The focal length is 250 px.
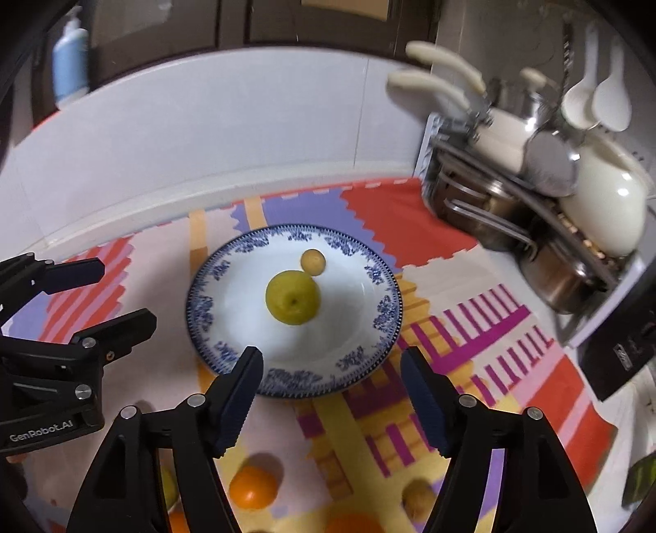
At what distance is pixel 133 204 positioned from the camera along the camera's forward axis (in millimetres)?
283

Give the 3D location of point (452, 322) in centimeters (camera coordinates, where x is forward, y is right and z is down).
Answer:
(25.3, 13.2, 4.5)

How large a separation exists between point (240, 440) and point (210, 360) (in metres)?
0.071

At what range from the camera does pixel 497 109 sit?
25.2cm

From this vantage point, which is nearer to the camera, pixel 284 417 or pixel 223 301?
pixel 284 417

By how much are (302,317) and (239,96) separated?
0.297m

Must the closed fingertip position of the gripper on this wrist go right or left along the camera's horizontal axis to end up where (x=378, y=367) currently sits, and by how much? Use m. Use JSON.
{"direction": "right", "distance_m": 0.038}

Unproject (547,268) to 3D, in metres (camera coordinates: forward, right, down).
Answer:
(0.271, 0.316, -0.019)

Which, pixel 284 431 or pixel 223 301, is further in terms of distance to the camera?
pixel 223 301

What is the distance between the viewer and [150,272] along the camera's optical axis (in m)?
0.262

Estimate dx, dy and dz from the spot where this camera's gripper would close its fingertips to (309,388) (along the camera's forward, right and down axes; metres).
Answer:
(0.053, -0.018, 0.046)

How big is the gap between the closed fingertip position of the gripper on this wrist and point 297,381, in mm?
77

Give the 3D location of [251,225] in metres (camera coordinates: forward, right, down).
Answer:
(0.338, -0.112, -0.079)

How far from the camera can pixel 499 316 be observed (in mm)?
264

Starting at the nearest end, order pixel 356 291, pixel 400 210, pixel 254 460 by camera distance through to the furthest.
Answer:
pixel 254 460 < pixel 356 291 < pixel 400 210

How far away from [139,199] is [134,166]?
5.5 cm

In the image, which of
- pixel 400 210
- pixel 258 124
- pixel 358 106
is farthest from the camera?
pixel 400 210

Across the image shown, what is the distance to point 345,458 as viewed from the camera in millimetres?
156

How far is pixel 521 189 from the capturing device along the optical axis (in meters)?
0.251

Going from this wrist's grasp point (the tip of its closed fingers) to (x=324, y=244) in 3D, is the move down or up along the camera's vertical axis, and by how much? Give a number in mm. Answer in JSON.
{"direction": "up", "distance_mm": 83}

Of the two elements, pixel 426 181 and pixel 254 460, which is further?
pixel 426 181

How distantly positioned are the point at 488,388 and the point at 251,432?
221mm

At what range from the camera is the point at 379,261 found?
11.35 inches

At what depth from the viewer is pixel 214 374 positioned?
191 millimetres

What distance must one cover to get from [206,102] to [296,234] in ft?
0.740

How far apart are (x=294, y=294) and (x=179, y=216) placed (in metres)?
0.256

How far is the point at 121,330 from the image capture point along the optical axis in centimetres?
8.9
